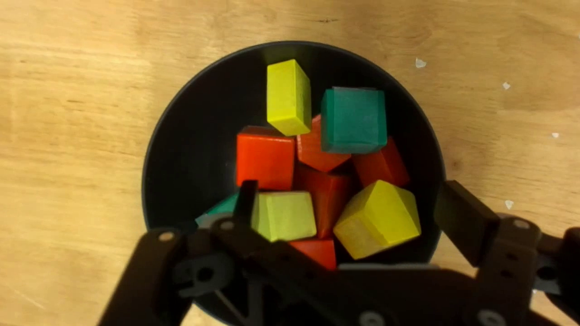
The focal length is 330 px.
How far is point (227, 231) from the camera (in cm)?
11.1
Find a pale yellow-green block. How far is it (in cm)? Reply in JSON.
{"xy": [290, 217], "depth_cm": 20.6}
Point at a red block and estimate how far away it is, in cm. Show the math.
Pixel: (265, 160)
Opposite edges: (236, 156), (295, 160)
Apparent span = √((295 - 236)² + (160 - 156)²) = 59 px
Physical span ≈ 3.8 cm
Distance = focal length · physical span / apparent span = 330 · 3.8 / 59 = 21.3 cm
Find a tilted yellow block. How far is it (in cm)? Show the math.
Pixel: (380, 215)
Opposite edges: (335, 235), (415, 200)
Apparent span = √((415 - 335)² + (235 - 200)²) = 87 px
Physical span ≈ 5.4 cm
Distance = focal length · physical span / apparent span = 330 · 5.4 / 87 = 20.5 cm
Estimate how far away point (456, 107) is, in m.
0.241
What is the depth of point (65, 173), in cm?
26.0
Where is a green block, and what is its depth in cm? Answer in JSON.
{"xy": [355, 119], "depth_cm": 19.4}
